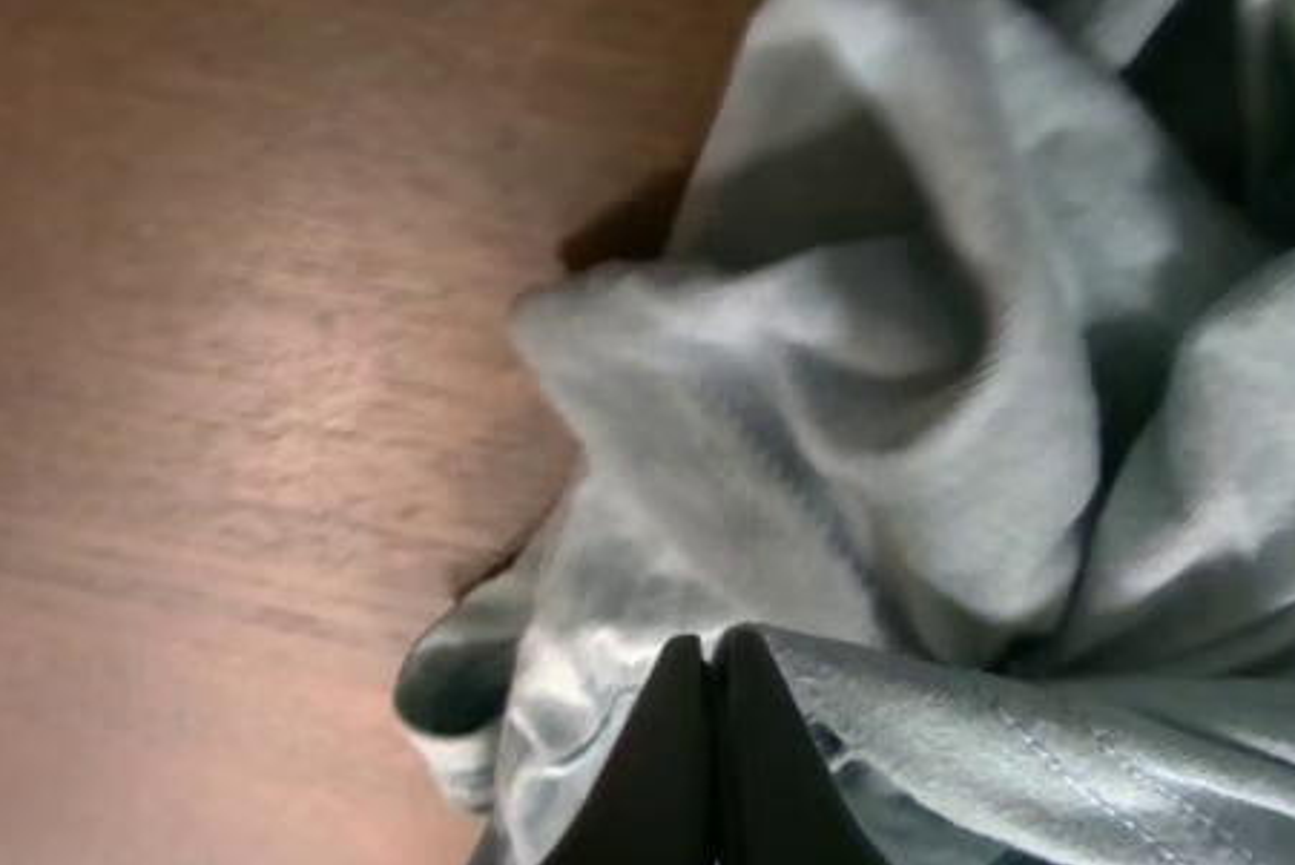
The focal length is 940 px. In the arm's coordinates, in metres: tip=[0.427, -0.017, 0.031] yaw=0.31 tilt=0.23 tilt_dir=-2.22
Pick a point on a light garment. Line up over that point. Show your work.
Light garment: at (1104, 392)
Where the gripper would land: (756, 520)
Error right in the picture ≈ 0.037 m
Error up in the picture ≈ 0.022 m
Picture right, in the arm's axes = (cos(yaw), sin(yaw)) = (cos(0.31), sin(0.31)) = (0.952, 0.305)
Picture up, in the arm's axes = (-sin(yaw), cos(yaw)) = (-0.305, 0.952)
Move = error right × picture right + error up × picture up = 0.037 × (0.952, 0.305) + 0.022 × (-0.305, 0.952) = (0.029, 0.032) m
Target = tip + move = (0.427, -0.017) + (0.029, 0.032) = (0.456, 0.015) m
Length of the move = √(0.029² + 0.032²) = 0.043 m
Lined up to begin with (within 0.02 m)? 0.043 ≥ 0.02, so no
